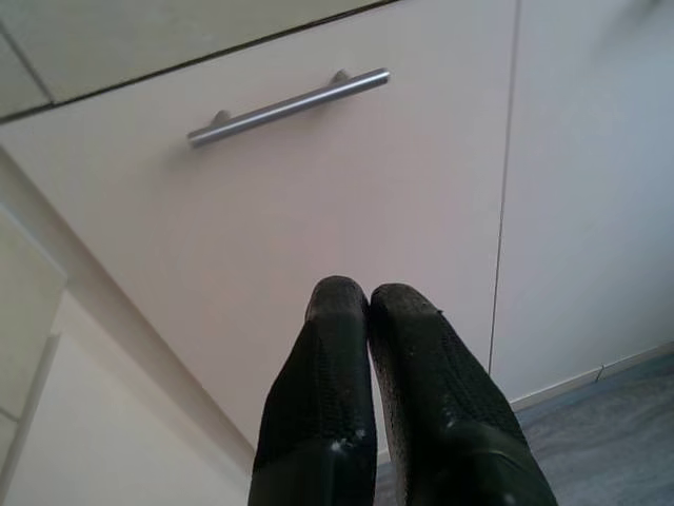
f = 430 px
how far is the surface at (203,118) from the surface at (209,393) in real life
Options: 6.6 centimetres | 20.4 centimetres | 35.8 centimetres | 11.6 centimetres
35.8 centimetres

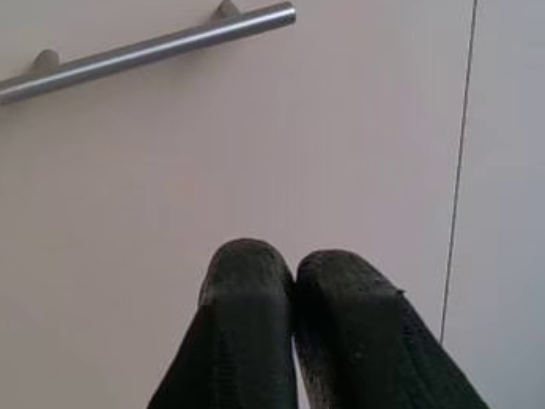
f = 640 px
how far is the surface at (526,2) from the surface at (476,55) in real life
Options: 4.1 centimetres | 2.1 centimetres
4.1 centimetres

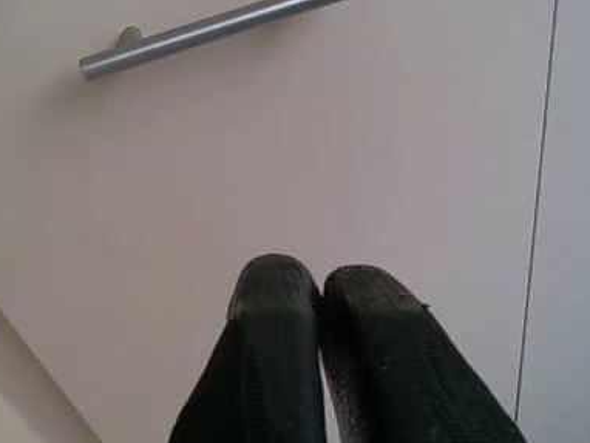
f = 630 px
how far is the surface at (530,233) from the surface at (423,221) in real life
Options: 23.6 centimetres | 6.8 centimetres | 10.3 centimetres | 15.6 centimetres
10.3 centimetres

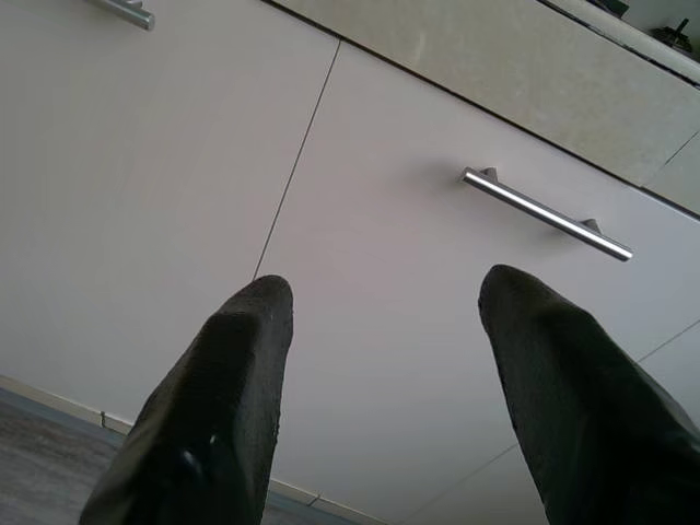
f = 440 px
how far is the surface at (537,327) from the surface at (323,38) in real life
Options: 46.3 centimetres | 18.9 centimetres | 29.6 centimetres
29.6 centimetres

